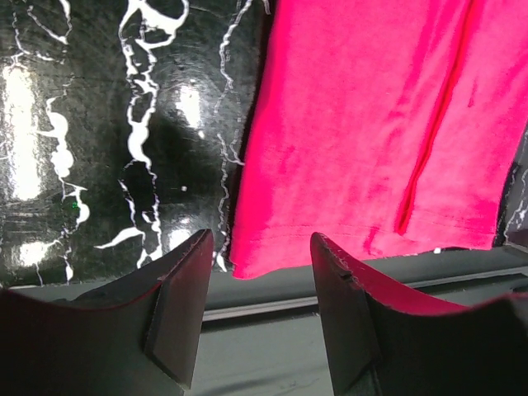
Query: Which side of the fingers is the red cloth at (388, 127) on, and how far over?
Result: For the red cloth at (388, 127): 8.0 cm right.
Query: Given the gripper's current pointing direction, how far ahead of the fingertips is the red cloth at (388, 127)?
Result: I'd say 8.7 cm.
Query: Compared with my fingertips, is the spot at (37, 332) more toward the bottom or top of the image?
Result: The spot at (37, 332) is closer to the bottom edge than the fingertips.
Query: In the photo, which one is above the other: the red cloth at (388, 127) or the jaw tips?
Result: The red cloth at (388, 127) appears above the jaw tips in the photo.
